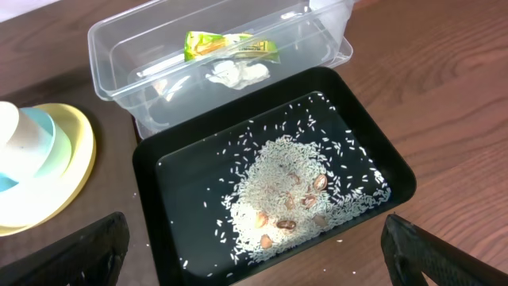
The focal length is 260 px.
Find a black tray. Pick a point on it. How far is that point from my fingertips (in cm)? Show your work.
Where the fingertips would meet: at (251, 236), depth ≈ 9.5 cm
Black tray: at (180, 162), depth ≈ 32.9 cm
Ahead = object depth − fingertip depth = 32.9 − 9.5 = 23.4 cm
Right of the fingertips ≈ -9.0 cm
Down from the fingertips ≈ -0.9 cm
Straight-line distance = √(ahead² + right² + down²) = √(23.4² + (-9.0)² + (-0.9)²) = 25.1 cm
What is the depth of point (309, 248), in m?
0.259
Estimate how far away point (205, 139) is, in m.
0.339
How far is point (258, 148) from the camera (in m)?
0.323
